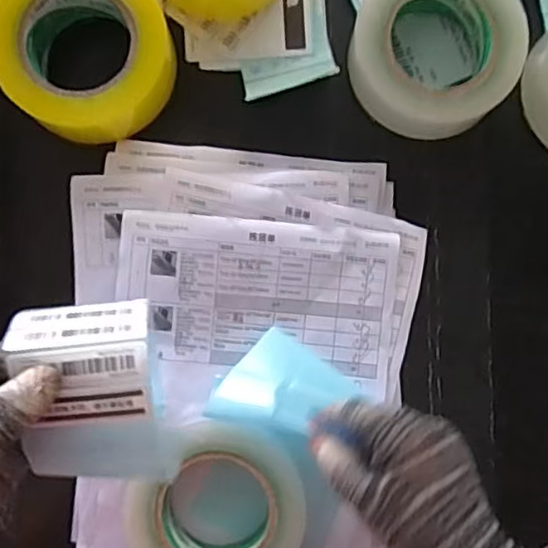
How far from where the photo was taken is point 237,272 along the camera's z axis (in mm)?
484

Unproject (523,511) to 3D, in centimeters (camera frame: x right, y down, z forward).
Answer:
(19.5, 18.6, 48.3)

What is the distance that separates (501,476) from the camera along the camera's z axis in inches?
19.11

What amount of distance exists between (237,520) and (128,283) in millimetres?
199

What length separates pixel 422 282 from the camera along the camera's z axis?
0.493 m

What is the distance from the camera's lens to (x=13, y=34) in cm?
46.2

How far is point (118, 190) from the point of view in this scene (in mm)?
489

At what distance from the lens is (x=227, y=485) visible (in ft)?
1.609

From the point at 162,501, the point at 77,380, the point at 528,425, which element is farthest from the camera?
the point at 528,425

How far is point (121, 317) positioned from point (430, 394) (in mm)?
255

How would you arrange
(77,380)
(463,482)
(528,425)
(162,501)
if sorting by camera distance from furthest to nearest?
(528,425) → (162,501) → (463,482) → (77,380)

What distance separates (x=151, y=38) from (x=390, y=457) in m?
0.338

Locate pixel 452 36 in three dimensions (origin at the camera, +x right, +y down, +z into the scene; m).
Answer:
(0.142, -0.188, 0.503)

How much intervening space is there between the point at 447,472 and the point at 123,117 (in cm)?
34.2

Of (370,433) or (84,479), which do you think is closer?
(370,433)

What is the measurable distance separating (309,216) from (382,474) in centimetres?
20.1

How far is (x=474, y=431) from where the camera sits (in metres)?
0.487

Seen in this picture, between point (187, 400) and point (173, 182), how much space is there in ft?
0.551

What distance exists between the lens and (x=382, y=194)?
492mm

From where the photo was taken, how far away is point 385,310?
1.593 feet

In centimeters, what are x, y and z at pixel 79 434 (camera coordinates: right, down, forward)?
(-14.5, 12.0, 47.8)

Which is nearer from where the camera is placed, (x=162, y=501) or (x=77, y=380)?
(x=77, y=380)
